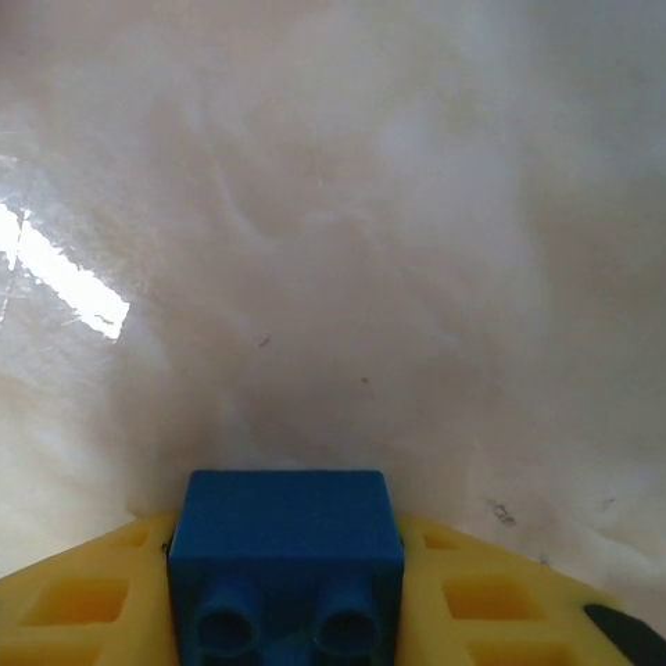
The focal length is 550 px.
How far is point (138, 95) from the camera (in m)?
0.068
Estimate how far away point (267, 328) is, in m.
0.079
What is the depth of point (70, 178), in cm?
7.2
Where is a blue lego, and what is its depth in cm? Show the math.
Pixel: (287, 558)
Endpoints: (168, 568), (403, 568)
Apparent size = 403 - 168 = 235 px
Actual size: about 3.1 cm
Depth = focal length * actual size / apparent size = 550 * 3.1 / 235 = 7.3 cm
